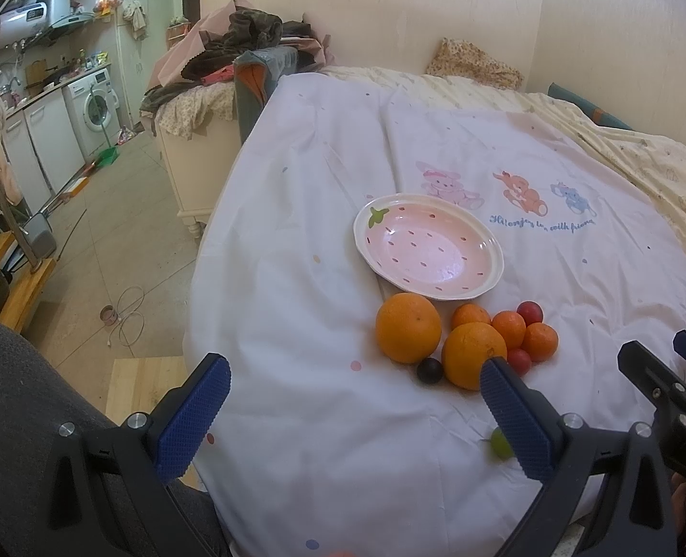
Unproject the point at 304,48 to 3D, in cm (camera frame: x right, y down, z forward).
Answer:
(-14.5, -80.3, 79.9)

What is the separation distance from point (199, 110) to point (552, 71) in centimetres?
195.9

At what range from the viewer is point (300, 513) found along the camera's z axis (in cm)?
16.6

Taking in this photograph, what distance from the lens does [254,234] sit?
344 mm

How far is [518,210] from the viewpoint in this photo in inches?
17.66

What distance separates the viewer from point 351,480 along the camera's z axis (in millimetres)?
181

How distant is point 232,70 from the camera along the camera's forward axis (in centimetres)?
63.5

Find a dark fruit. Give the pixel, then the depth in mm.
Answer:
[429, 371], 241 mm

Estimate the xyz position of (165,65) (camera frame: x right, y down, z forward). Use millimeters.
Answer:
(-622, -726, 681)

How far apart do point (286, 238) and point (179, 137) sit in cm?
71.9

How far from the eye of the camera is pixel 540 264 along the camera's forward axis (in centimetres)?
36.2

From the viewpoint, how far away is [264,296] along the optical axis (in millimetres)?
277

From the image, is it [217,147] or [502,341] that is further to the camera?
[217,147]

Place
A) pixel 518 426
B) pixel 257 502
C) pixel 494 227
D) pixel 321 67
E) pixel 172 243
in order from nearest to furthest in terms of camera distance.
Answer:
pixel 518 426 < pixel 257 502 < pixel 494 227 < pixel 321 67 < pixel 172 243

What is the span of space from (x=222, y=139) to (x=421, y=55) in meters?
1.330

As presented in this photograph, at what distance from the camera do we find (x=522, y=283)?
1.111ft

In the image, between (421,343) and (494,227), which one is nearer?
(421,343)

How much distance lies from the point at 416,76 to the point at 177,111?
3.145ft
